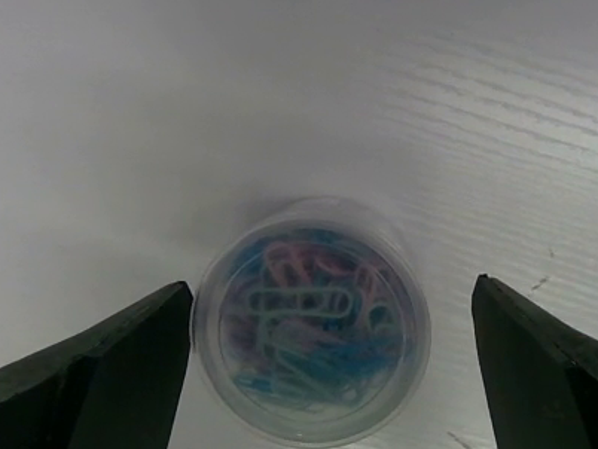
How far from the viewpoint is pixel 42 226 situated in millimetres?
207

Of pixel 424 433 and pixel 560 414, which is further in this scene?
pixel 424 433

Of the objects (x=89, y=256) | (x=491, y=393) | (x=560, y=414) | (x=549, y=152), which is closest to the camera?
(x=560, y=414)

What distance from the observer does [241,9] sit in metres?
0.19

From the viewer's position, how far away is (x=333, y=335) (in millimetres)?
152

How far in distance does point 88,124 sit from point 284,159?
67 millimetres

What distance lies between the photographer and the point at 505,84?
7.17 inches

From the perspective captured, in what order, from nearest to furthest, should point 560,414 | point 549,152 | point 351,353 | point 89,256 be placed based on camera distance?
point 560,414
point 351,353
point 549,152
point 89,256

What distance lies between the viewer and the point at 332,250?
5.88 inches

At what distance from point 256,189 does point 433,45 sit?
74 millimetres

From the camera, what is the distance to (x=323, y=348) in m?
0.15

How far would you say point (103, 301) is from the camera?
0.679 ft

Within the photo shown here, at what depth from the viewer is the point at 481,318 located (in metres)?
0.14

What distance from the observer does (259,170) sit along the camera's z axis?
0.20m

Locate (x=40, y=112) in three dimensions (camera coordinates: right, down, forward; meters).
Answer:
(-0.085, -0.037, 0.202)

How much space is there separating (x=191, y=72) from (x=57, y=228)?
0.229 ft

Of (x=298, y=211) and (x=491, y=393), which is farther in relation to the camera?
(x=298, y=211)

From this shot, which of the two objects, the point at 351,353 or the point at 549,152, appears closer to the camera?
the point at 351,353

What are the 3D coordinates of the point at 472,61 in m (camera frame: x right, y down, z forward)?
(0.055, -0.052, 0.183)

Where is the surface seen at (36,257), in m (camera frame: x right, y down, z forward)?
(-0.089, 0.011, 0.208)

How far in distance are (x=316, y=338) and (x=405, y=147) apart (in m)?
0.07

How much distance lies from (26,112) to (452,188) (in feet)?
0.47

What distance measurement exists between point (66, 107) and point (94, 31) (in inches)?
1.05
